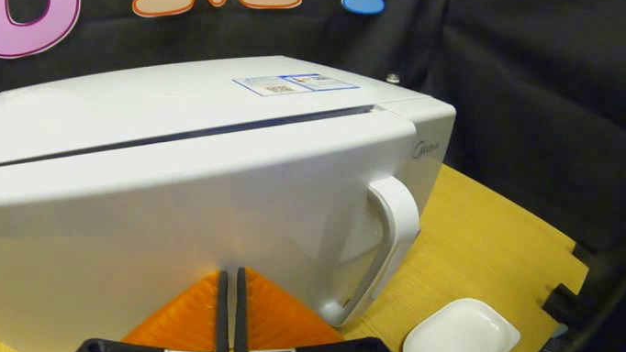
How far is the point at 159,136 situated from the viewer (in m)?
0.11

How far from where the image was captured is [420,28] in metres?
0.75

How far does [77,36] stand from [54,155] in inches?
18.52

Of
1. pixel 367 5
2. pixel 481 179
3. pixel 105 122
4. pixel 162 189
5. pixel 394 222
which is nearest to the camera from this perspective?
pixel 162 189

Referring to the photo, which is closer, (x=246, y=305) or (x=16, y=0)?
(x=246, y=305)

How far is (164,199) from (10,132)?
0.379 feet

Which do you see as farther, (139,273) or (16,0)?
(16,0)

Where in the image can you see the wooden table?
[492,237]

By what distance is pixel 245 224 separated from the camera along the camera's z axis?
4.98 inches

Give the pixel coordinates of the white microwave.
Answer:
(156,109)

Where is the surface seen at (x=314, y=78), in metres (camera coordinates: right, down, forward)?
(0.004, -0.092, 0.236)

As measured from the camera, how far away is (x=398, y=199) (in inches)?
6.40

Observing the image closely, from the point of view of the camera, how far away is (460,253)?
39.7 centimetres

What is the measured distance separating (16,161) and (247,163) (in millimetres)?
104

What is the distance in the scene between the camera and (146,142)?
110 mm

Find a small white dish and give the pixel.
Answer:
(460, 343)

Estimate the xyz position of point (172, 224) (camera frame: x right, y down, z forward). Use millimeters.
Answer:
(-54, 23, 105)

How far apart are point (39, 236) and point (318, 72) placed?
0.25m

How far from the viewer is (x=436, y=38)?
79.6 centimetres

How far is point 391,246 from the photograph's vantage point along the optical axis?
0.16 meters
